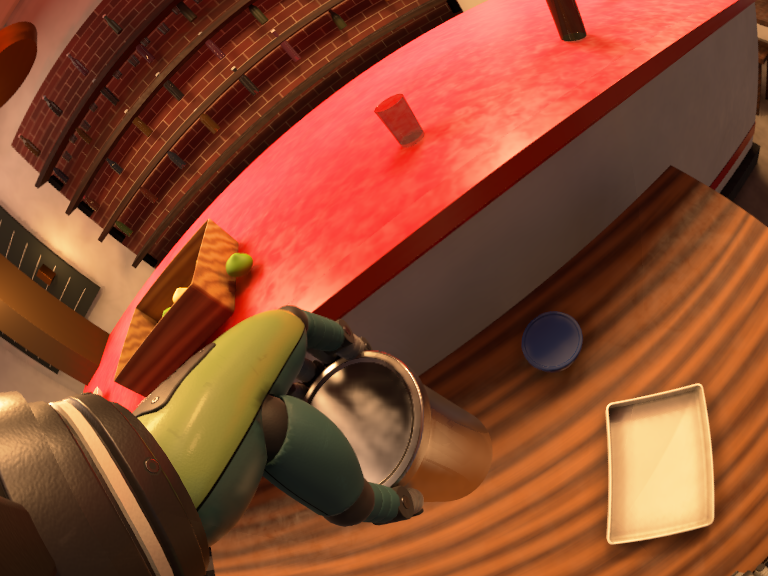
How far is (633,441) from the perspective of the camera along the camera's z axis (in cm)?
36.3

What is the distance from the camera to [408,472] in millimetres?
136

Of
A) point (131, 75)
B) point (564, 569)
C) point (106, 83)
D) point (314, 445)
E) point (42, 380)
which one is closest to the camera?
point (314, 445)

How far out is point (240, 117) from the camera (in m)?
2.181

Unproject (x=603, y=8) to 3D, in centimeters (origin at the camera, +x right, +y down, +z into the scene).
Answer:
(69.7, -88.7, 60.5)

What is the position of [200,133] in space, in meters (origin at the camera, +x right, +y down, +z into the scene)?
(-1.453, -1.223, 2.132)

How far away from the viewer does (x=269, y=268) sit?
27.04 inches

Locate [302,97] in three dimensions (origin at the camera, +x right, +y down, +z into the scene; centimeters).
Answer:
(-64.5, -150.8, 225.5)

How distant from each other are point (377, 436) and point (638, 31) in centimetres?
99.3

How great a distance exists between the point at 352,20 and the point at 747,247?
8.994 ft

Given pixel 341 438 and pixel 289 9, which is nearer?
pixel 341 438

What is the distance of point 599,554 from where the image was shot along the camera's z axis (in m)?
0.295

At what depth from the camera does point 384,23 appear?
2046 millimetres

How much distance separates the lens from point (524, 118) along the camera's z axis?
0.494 m

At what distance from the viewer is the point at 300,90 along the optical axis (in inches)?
78.66

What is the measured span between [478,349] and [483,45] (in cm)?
92.3

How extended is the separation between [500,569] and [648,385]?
37.6 centimetres

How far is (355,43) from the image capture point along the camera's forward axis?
209.8 cm

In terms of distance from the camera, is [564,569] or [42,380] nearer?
[564,569]

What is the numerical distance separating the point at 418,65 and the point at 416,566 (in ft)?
4.610

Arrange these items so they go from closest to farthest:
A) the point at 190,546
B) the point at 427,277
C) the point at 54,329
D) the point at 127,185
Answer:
the point at 190,546 < the point at 427,277 < the point at 54,329 < the point at 127,185

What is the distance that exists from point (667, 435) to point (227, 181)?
116.88 inches

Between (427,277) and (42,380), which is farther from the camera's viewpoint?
(42,380)
